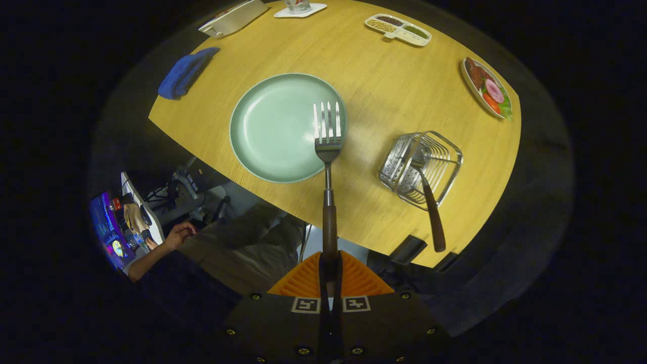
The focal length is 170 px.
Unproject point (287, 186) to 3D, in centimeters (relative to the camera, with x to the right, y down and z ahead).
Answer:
(-7.4, -0.4, 30.3)

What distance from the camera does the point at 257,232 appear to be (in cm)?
54.5

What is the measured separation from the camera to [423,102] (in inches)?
9.28

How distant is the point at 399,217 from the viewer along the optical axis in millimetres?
300

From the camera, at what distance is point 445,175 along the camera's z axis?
0.877 ft

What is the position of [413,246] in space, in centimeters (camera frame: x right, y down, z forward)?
(18.5, 14.2, 30.1)

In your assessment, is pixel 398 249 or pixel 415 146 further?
pixel 398 249

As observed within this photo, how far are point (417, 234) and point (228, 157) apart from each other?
443 mm

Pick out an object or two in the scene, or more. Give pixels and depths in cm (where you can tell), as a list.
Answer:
- light wooden round table [384, 81]: 23.3 cm
- steel fork [328, 151]: 16.5 cm
- silver wire cutlery holder [422, 167]
- pale green round plate [273, 127]: 27.1 cm
- spoon [430, 207]: 15.7 cm
- food plate [488, 88]

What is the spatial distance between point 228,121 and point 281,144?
0.478 feet

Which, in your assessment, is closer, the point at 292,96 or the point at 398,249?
the point at 292,96

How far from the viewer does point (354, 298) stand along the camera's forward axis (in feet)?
0.222

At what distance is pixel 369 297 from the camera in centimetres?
6.7

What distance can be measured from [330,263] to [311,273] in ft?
0.093

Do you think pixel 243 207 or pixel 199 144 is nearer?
pixel 199 144

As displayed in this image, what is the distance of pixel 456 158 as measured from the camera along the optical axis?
25.5 centimetres

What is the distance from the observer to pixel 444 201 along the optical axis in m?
0.282

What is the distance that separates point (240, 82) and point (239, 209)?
1324 mm
